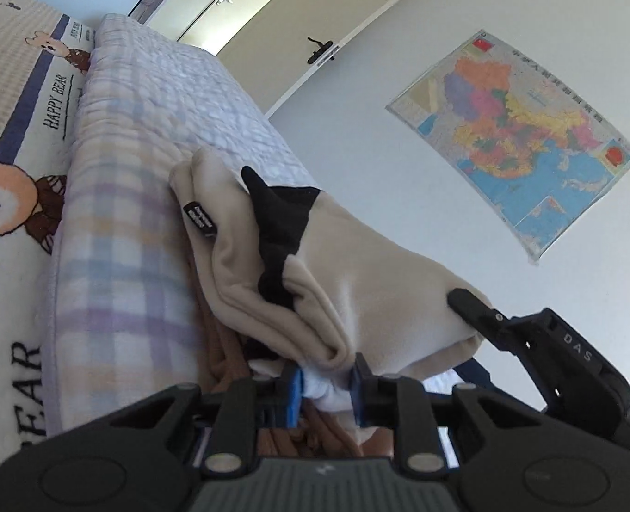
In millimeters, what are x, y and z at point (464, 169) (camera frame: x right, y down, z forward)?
(619, -369, 1318)

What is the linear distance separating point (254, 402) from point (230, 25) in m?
3.73

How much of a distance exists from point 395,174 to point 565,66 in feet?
3.38

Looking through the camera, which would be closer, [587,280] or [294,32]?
[587,280]

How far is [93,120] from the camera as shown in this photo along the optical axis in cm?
29.5

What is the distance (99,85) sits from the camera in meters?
0.35

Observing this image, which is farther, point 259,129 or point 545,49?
point 545,49

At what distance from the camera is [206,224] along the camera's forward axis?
198 millimetres

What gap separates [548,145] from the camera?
44.39 inches

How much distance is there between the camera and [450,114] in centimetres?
138.7

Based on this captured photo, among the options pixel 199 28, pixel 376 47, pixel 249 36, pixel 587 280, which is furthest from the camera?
pixel 199 28

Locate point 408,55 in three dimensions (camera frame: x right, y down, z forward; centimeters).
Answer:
(47.6, -105.7, 154.1)

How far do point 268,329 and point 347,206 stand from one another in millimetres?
1448

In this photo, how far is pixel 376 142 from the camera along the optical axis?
1560 mm

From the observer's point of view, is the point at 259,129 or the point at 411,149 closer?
the point at 259,129

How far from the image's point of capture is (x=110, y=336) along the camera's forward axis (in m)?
0.15

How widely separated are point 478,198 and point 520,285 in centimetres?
38.4

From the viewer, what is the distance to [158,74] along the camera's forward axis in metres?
0.55

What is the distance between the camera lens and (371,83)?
1.62 metres

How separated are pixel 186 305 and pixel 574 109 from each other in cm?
162.1

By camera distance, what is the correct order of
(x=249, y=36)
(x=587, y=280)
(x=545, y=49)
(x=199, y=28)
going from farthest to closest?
(x=199, y=28) > (x=249, y=36) > (x=545, y=49) > (x=587, y=280)

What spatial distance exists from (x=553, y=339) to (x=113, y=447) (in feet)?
0.61

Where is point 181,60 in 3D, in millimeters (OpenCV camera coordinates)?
(-393, -579, 846)
